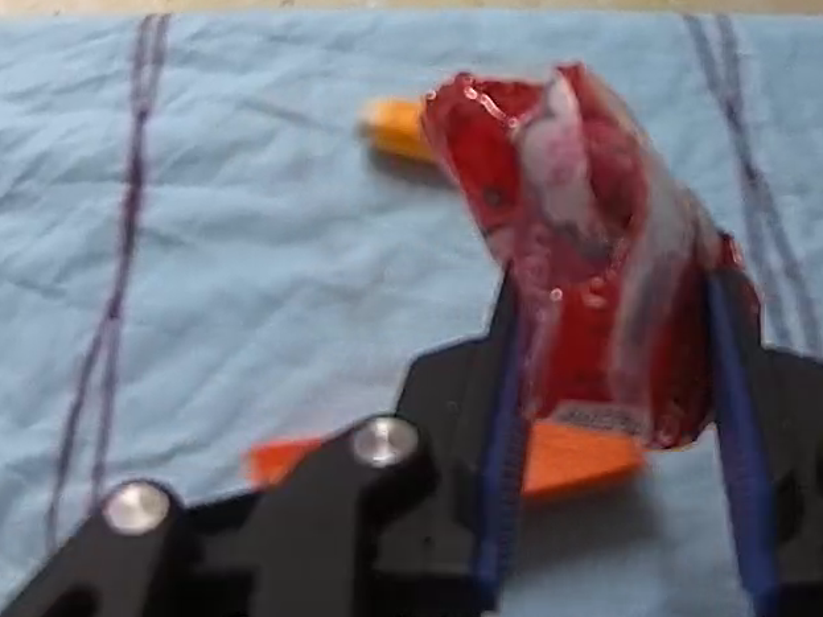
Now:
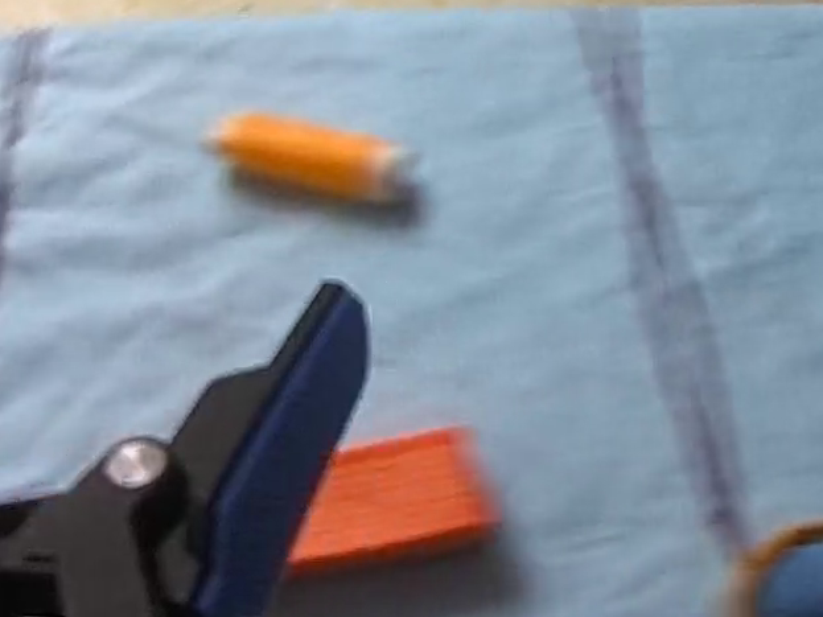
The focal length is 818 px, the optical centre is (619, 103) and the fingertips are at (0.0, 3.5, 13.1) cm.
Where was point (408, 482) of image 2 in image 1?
[572, 431]
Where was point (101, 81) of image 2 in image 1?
[232, 65]
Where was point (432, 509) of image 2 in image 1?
[592, 454]
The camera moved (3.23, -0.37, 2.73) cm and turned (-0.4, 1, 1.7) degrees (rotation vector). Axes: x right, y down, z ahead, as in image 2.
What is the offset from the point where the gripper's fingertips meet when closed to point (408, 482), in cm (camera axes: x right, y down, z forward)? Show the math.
Match in image 1: (572, 431)
Lens distortion: too large to triangulate
Estimated depth ≈ 15.2 cm
Right of the camera ≈ -4.4 cm
Down from the camera ≈ 7.9 cm
From the fingertips = (right, down, depth) - fingertips = (-4.4, 7.9, 15.2) - (0.0, 3.5, 13.1) = (-4.4, 4.4, 2.1) cm
Would closing now pinch that exact spot? no
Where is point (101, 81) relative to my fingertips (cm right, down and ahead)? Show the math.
Match in image 1: (232, 65)
Lens distortion: too large to triangulate
Estimated depth ≈ 22.9 cm
Right of the camera ≈ -17.0 cm
Down from the camera ≈ -0.7 cm
From the fingertips = (right, down, depth) - fingertips = (-17.0, -0.7, 22.9) - (0.0, 3.5, 13.1) = (-17.0, -4.2, 9.8) cm
Would closing now pinch that exact spot? no
